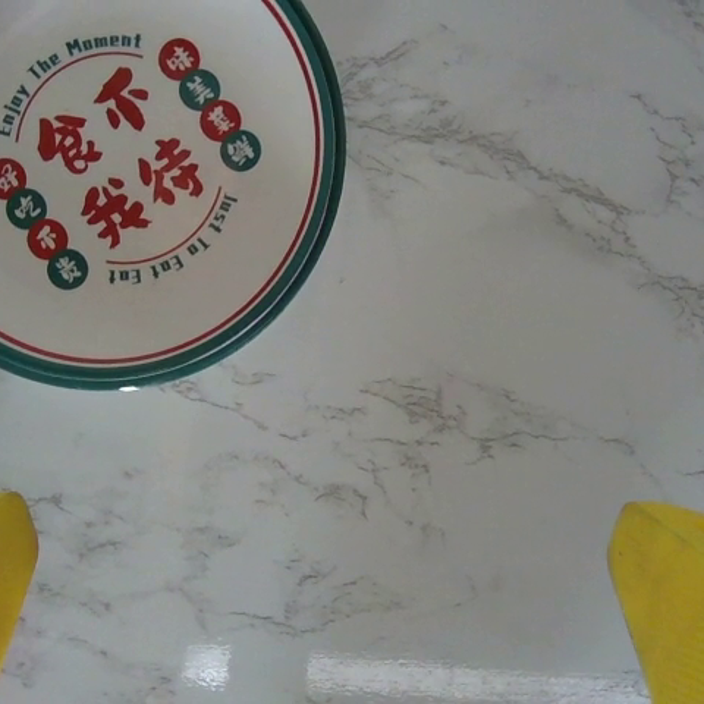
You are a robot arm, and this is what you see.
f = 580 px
Required end-effector translation to the round plate seen at column 100, row 176?
1) left 9cm; up 2cm; forward 17cm
2) right 9cm; up 2cm; forward 17cm
1
